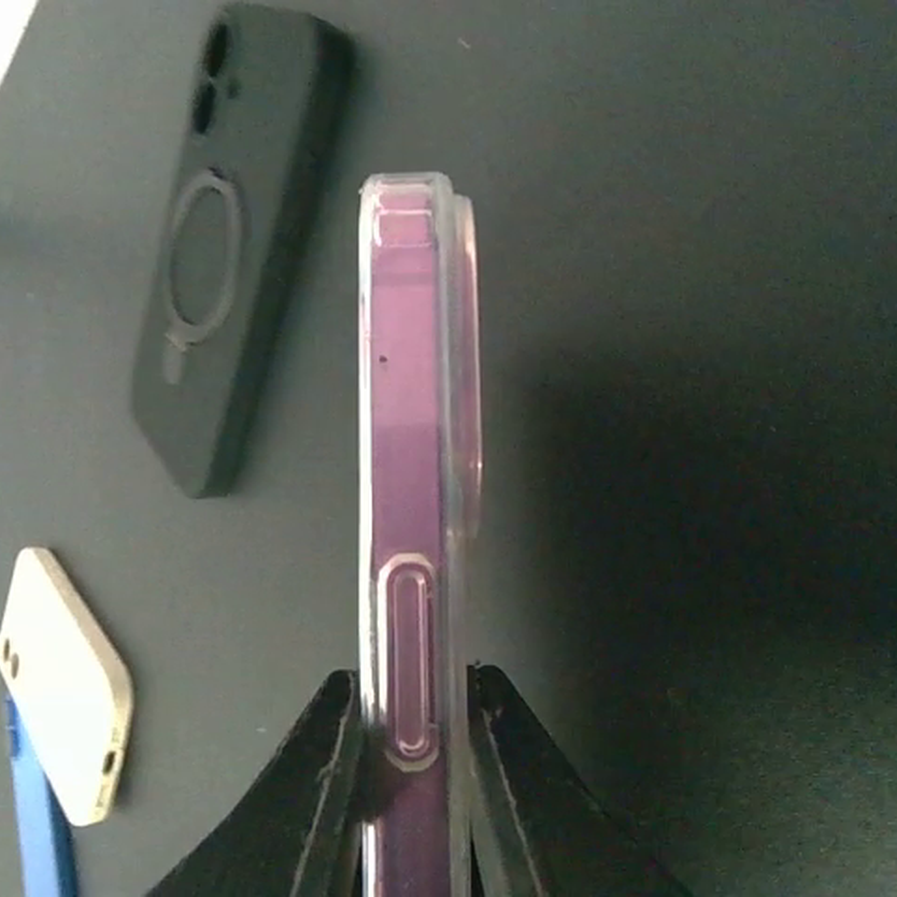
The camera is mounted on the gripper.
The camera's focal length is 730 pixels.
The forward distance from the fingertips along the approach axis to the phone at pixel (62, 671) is 0.187 meters.
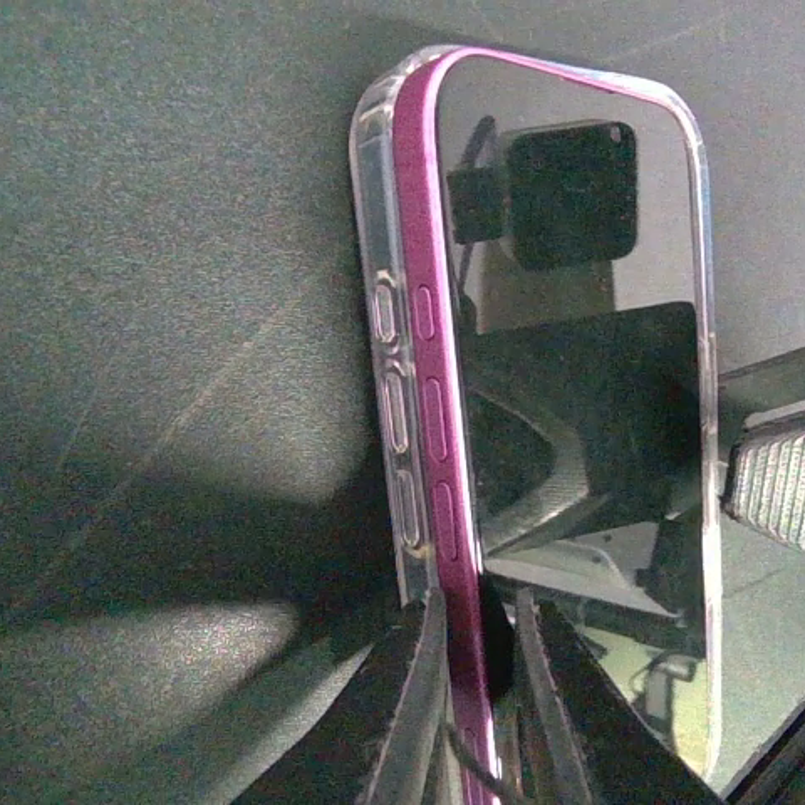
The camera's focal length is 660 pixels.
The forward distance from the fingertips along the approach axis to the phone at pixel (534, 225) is 0.023 meters.
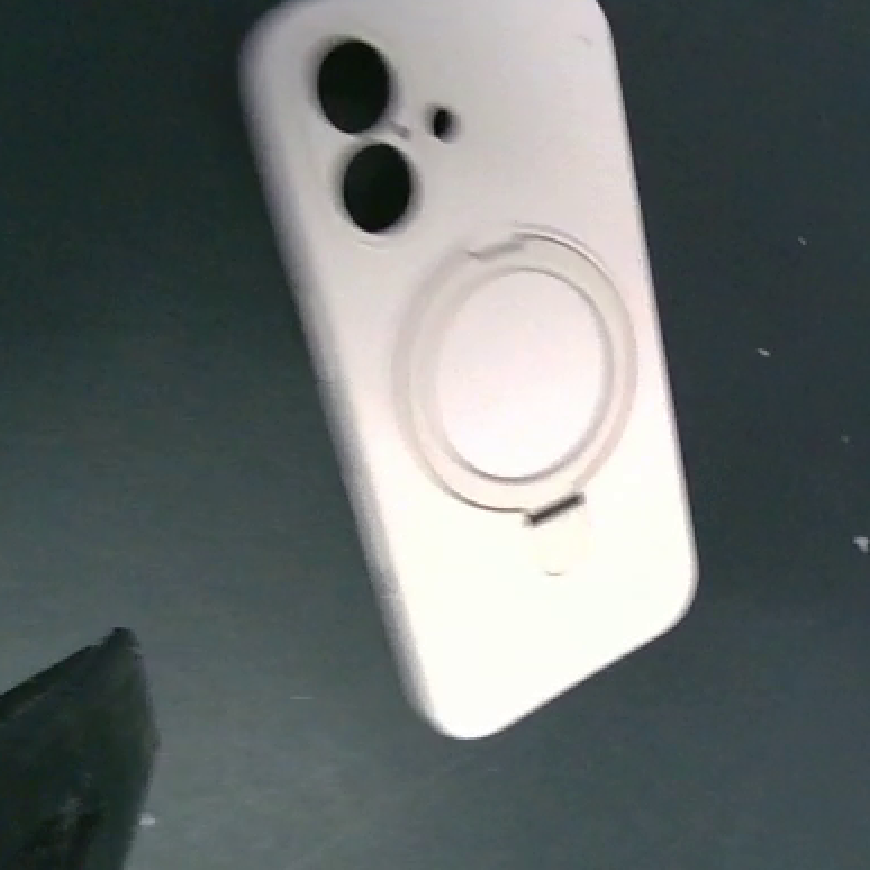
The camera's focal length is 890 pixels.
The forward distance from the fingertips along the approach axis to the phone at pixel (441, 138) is 0.095 meters.
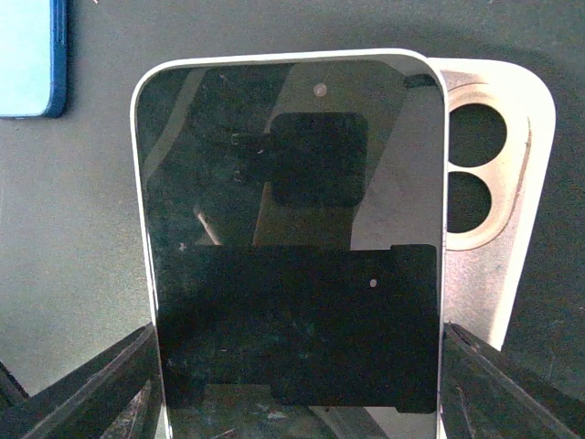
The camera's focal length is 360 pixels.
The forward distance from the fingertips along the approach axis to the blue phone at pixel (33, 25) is 0.114 meters.
